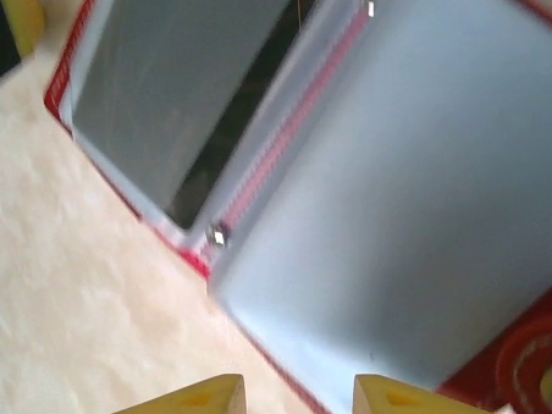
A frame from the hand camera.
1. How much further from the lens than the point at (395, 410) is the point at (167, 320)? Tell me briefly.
Estimated 8.6 cm.
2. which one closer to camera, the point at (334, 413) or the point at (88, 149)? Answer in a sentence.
I'd say the point at (334, 413).
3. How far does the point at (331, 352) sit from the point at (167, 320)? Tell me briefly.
6.5 cm
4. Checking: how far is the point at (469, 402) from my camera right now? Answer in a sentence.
That's 10.1 cm.
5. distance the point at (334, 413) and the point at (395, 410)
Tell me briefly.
Around 5.2 cm.
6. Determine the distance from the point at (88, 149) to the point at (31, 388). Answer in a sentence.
My estimate is 13.0 cm.
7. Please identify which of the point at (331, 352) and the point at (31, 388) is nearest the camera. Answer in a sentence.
The point at (331, 352) is closer.
